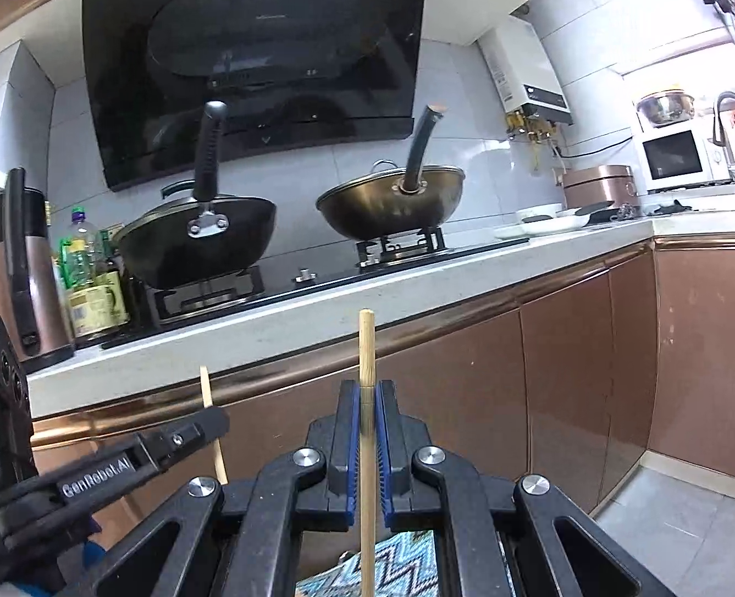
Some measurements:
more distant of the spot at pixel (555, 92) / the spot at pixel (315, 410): the spot at pixel (555, 92)
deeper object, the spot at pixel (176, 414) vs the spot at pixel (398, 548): the spot at pixel (398, 548)
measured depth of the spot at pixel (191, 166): 75.4 cm
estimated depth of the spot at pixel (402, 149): 99.1 cm
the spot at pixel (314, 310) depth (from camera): 33.5 cm
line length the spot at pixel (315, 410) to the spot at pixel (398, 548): 23.0 cm
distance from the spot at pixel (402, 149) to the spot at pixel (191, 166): 63.1 cm
